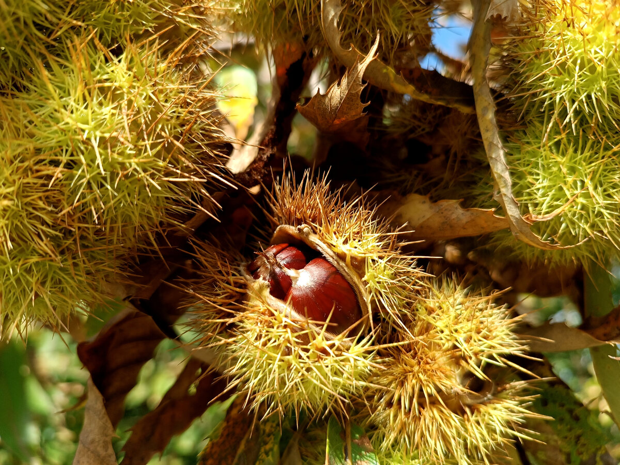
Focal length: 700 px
**What distance separates the curled dry leaf at column 443, row 218 from the open chestnut husk at column 309, row 281?
[A] 0.053 m
[B] 0.106 m**
[A]

**What distance separates the yellow-green spiny husk at column 284, row 338 from the withered leaf at column 120, row 356?
[A] 0.074 m
[B] 0.153 m**
[A]

**I'd like the distance from the camera to the curled dry leaf at column 443, row 218.
[A] 0.358 m
[B] 0.242 m
[C] 0.530 m**
[B]

**Quick check: width of the yellow-green spiny husk at column 284, row 338?
[A] 0.024 m
[B] 0.072 m
[C] 0.127 m
[D] 0.041 m**
[B]

**Estimate how far from the lens the open chestnut husk at column 309, row 281 is.
[A] 0.227 m
[B] 0.327 m**
[A]

